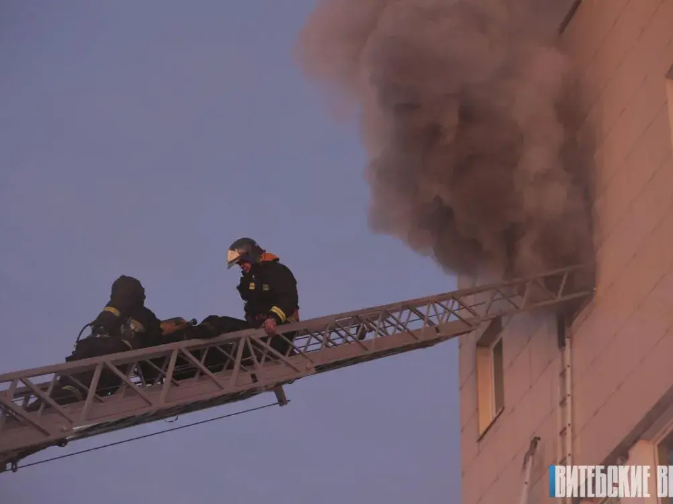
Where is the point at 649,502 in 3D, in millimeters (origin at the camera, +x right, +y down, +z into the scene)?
(3005, 2410, 11325)

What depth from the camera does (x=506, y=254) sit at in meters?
14.6

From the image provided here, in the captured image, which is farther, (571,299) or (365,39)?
(365,39)

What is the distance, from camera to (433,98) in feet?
49.2

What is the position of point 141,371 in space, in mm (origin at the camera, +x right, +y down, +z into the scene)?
(-1796, 1106, 10888)

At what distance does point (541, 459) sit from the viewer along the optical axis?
44.3 feet

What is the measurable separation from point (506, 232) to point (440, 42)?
2.56 m

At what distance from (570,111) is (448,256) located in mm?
2400

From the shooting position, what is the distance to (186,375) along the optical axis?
11310 mm

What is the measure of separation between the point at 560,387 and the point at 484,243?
87.1 inches

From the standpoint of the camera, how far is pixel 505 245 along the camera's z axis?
1465 cm

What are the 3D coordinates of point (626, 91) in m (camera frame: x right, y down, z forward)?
(3.22, -1.79, 13.13)

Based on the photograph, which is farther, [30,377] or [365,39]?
[365,39]

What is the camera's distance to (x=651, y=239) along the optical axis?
11.9m

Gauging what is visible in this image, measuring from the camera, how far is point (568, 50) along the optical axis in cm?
1498

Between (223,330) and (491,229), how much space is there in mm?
4470

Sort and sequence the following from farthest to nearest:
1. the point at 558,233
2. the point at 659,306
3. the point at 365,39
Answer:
the point at 365,39 → the point at 558,233 → the point at 659,306

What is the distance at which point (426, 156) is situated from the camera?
49.6 ft

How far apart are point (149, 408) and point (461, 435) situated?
682 cm

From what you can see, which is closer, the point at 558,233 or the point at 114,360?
the point at 114,360

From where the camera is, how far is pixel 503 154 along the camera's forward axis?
14.7 m

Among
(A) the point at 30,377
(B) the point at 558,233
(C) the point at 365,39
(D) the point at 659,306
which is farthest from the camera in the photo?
(C) the point at 365,39

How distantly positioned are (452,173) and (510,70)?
1504mm
